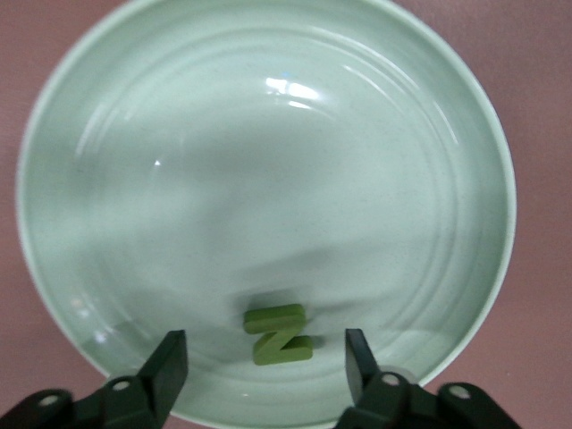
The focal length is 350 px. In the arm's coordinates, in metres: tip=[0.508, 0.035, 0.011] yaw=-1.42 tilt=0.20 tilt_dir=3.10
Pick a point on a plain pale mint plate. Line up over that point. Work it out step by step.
Plain pale mint plate: at (233, 156)
Where the gripper would land: (266, 332)
Gap right in the picture ≈ -0.012 m
Gap up in the picture ≈ 0.086 m
Picture right, in the arm's axes = (cos(yaw), sin(yaw)) = (cos(-1.42), sin(-1.42)) = (0.150, -0.989)
Picture up, in the arm's axes = (-sin(yaw), cos(yaw)) = (0.989, 0.150)
Move = gap right * picture right + gap up * picture up = -0.012 * (0.150, -0.989) + 0.086 * (0.989, 0.150) = (0.083, 0.025) m
Goal = tip + move = (0.508, 0.035) + (0.083, 0.025) = (0.591, 0.060) m
Distance to move = sqrt(0.083^2 + 0.025^2) = 0.087 m
Already lined up (within 0.02 m)? 0.087 >= 0.02, so no
